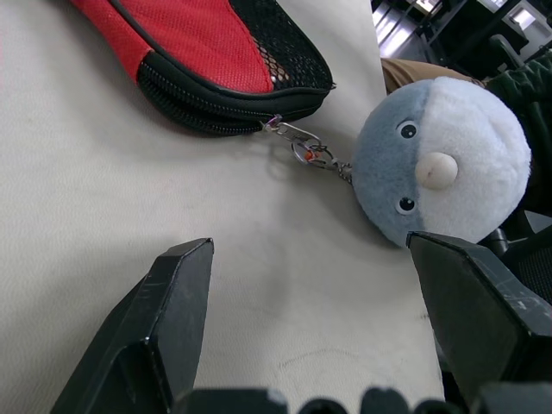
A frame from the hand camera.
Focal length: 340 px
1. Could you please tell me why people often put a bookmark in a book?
A bookmark helps a reader find the page where they stopped.
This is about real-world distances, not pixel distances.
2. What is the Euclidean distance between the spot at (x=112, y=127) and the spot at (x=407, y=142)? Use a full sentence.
The spot at (x=407, y=142) lies at a distance from the spot at (x=112, y=127) of about 12.6 cm.
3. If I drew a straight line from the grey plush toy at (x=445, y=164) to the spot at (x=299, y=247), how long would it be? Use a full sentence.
A string stretched from the grey plush toy at (x=445, y=164) to the spot at (x=299, y=247) would measure 7.2 cm.
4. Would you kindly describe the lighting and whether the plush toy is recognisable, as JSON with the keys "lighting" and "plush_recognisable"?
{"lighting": "soft indoor light with gentle shadows", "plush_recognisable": true}
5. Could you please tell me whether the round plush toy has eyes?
Yes, the round plush toy has two dark eyes.
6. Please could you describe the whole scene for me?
A red and black zippered pouch lies on a pale tabletop, with a round blue-grey and white plush toy attached to it by a small chain. The dark jaws of a gripper reach in from the bottom of the view. Beyond the table edge, part of a person and some dark furniture can be seen.
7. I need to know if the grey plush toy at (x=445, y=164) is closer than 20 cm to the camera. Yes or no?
Yes
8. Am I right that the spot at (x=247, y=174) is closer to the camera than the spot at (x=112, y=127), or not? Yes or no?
No
